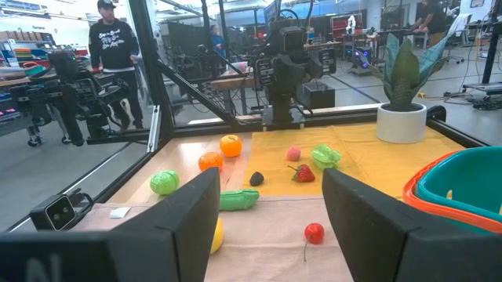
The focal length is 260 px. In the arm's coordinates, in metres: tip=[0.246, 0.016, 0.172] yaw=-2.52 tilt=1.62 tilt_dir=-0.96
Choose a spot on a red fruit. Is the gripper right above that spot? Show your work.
Red fruit: at (314, 229)
Spot straight below the gripper: below the image
Offset right in the image ≈ 0.054 m
Offset up in the image ≈ 0.175 m
Image right, in the arm's axes = (cos(yaw), sin(yaw)) = (cos(-2.52), sin(-2.52)) = (-0.813, -0.582)
Image up, in the arm's axes = (-sin(yaw), cos(yaw)) = (0.582, -0.813)
Move = offset right × image right + offset up × image up = 0.054 × (-0.813, -0.582) + 0.175 × (0.582, -0.813) = (0.058, -0.174) m
Target = tip + move = (0.246, 0.016) + (0.058, -0.174) = (0.304, -0.158) m
Length of the move = √(0.058² + (-0.174)²) = 0.183 m
Lined up (within 0.02 m)? 0.183 ≥ 0.02, so no
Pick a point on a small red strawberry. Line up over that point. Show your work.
Small red strawberry: at (303, 175)
Spot straight below the gripper: below the image
Offset right in the image ≈ 0.070 m
Offset up in the image ≈ 0.319 m
Image right, in the arm's axes = (cos(yaw), sin(yaw)) = (cos(-2.52), sin(-2.52)) = (-0.813, -0.582)
Image up, in the arm's axes = (-sin(yaw), cos(yaw)) = (0.582, -0.813)
Move = offset right × image right + offset up × image up = 0.070 × (-0.813, -0.582) + 0.319 × (0.582, -0.813) = (0.129, -0.300) m
Target = tip + move = (0.246, 0.016) + (0.129, -0.300) = (0.375, -0.284) m
Length of the move = √(0.129² + (-0.300)²) = 0.327 m
Lined up before moving (within 0.02 m)? 0.327 ≥ 0.02, so no
